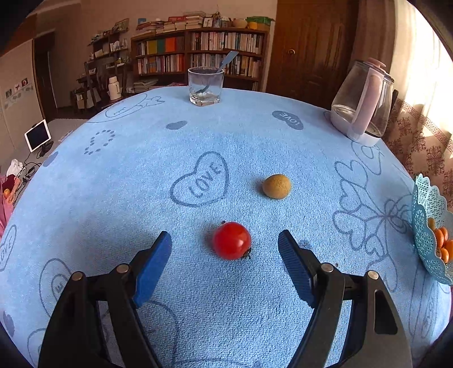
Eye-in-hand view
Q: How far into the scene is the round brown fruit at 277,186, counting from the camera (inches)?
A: The round brown fruit at 277,186 sits about 6.4 inches away.
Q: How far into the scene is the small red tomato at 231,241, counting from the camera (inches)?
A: The small red tomato at 231,241 sits about 4.7 inches away.
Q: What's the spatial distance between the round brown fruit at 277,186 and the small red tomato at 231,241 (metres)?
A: ~0.074 metres
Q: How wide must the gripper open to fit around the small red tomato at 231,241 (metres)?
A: Somewhere near 0.029 metres.
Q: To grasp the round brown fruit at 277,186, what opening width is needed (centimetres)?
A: I'd estimate 3.0 centimetres.
